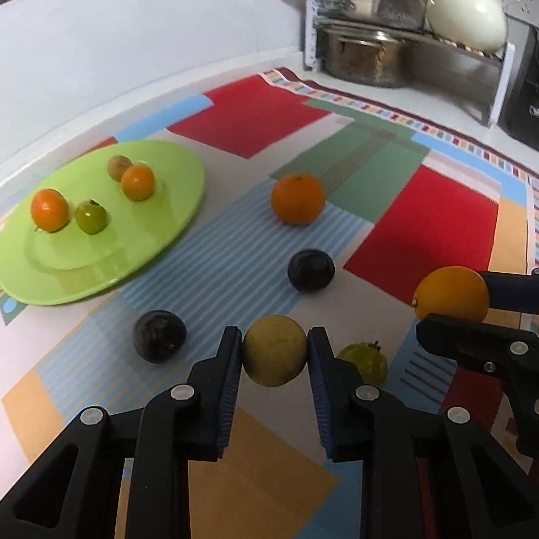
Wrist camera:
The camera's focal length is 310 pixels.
Operator: If a laser dot intended for the round brownish-green fruit near x=273, y=356 fell on the green tomato near x=372, y=366, would the dot be off to the left or right of where it should be?
Robot: Right.
Operator: To tow the green tomato near x=372, y=366 over to the round brownish-green fruit near x=273, y=356, which way should the robot drag it, right or left?
Robot: Left.
Operator: To tow the lime-green plate near x=41, y=267 further from the centre of the photo, which side of it should the rope be tied to, left or right?
Robot: Left.
